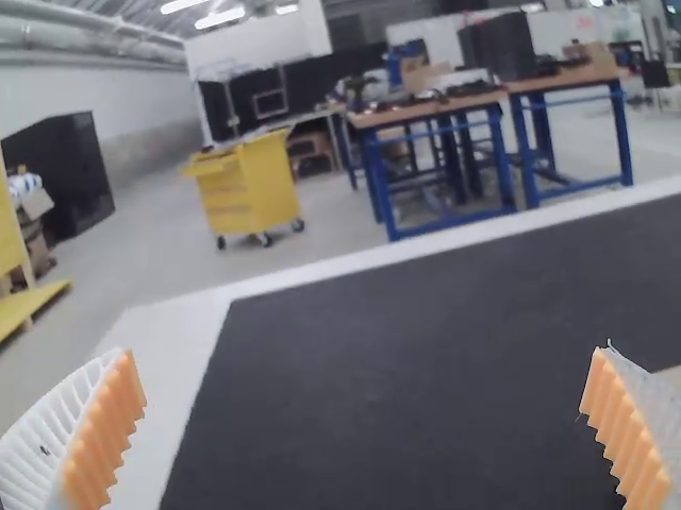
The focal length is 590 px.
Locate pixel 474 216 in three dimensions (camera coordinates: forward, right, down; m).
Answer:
(3.236, 0.596, -0.276)

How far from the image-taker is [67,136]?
6.351m

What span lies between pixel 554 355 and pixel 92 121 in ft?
24.977

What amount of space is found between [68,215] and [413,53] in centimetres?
463.5

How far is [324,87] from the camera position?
22.786 ft

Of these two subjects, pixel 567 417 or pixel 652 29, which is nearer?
pixel 567 417

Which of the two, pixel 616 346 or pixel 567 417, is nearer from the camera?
pixel 567 417

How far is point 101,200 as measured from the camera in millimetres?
7009

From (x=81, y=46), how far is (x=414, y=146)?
5176 mm

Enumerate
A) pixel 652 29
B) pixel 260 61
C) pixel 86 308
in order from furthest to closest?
pixel 260 61, pixel 652 29, pixel 86 308

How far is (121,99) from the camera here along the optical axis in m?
7.723

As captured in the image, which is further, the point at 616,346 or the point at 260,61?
the point at 260,61

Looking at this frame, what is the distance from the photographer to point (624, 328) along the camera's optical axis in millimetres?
594

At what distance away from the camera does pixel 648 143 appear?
16.080ft

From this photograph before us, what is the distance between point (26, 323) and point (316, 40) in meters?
5.077

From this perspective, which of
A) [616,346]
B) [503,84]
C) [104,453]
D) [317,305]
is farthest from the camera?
[503,84]

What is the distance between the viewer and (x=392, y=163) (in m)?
5.275

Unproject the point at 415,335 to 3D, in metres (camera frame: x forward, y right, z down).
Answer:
(0.719, 0.059, 0.085)

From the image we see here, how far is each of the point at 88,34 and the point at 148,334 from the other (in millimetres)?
7913

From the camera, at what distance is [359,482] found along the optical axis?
1.505ft

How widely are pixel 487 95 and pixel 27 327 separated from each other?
3.600m

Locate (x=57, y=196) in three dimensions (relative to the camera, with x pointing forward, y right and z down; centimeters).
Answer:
(622.2, -378.3, -85.4)

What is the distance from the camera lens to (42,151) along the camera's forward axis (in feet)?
19.565
